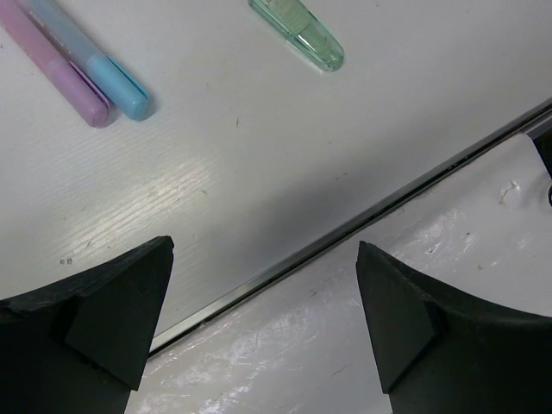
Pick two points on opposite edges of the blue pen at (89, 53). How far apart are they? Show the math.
Physical size ≈ 1.8 cm
Edge pixels: (77, 65), (96, 47)
Size in pixels = √((96 − 77)² + (65 − 47)²) = 26 px
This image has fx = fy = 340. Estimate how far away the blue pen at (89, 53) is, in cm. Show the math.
Depth = focal length × physical size / size in pixels = 340 × 1.8 / 26 = 23.5 cm
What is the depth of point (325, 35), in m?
0.253
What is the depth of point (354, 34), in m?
0.263
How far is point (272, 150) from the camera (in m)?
0.259
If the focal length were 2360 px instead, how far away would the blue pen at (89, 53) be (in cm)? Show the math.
Depth = focal length × physical size / size in pixels = 2360 × 1.8 / 26 = 163.4 cm
